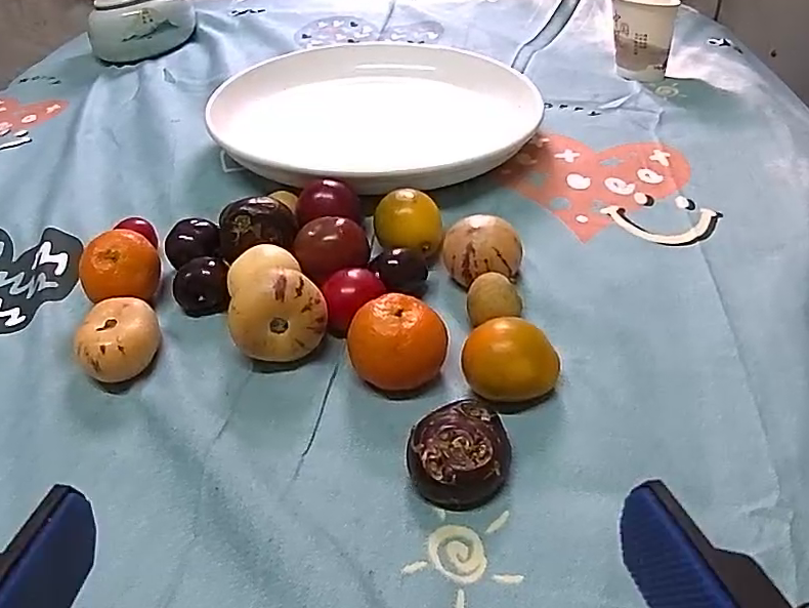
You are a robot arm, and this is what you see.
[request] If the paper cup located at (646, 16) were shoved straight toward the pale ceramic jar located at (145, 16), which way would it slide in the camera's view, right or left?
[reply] Left.
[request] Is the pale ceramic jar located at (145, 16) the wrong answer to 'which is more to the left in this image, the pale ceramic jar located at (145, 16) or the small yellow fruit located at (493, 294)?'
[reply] No.
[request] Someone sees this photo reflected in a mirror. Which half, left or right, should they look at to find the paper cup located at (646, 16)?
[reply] Left.
